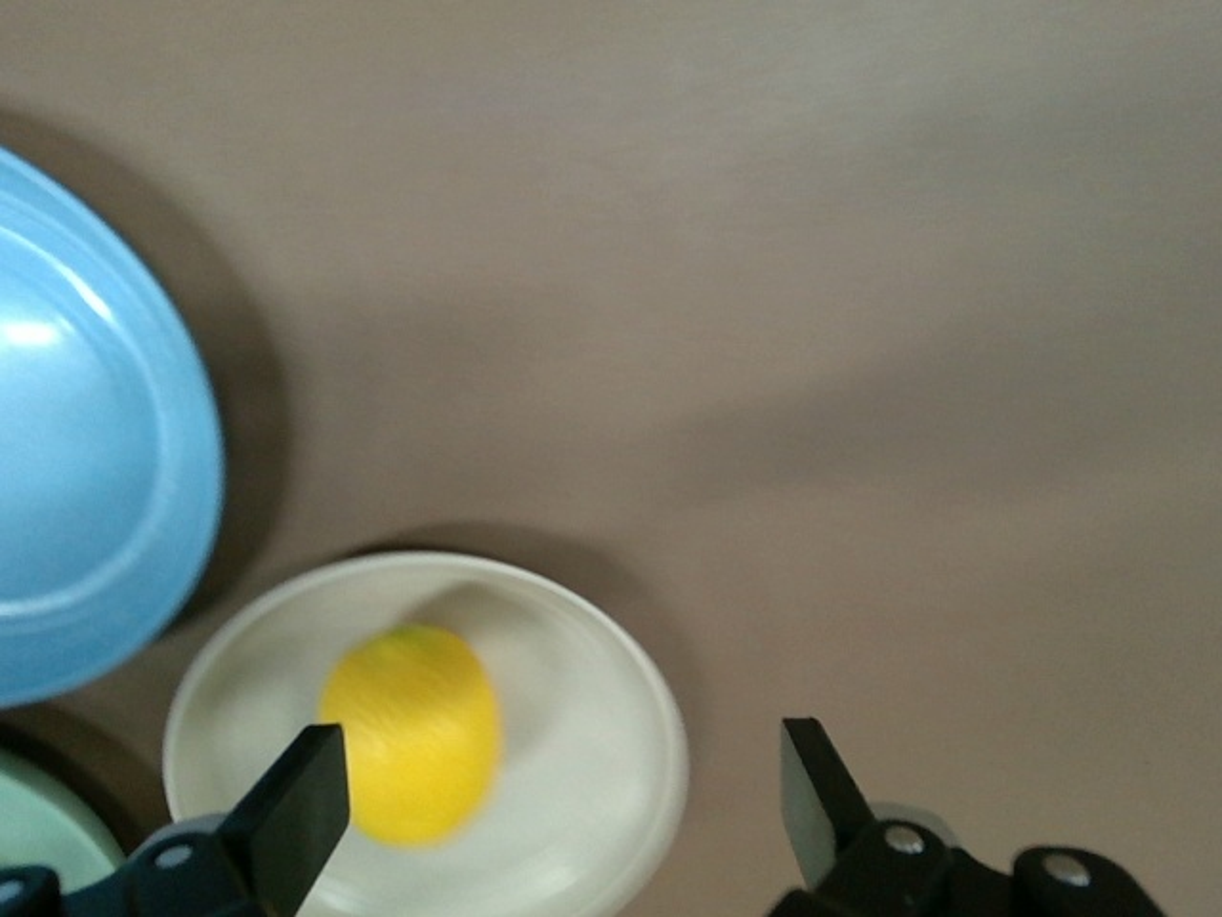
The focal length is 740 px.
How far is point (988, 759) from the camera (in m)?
0.333
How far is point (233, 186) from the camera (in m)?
0.236
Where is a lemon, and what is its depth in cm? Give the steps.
Pixel: (409, 696)
Edges: (383, 635), (448, 833)
Size in pixels = √((448 − 383)² + (833 − 635)²) = 208 px
Real size ≈ 7.2 cm
Depth = focal length × real size ÷ size in pixels = 740 × 7.2 ÷ 208 = 25.6 cm
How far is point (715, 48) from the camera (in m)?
0.236
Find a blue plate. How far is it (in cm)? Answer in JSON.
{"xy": [111, 467], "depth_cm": 25.4}
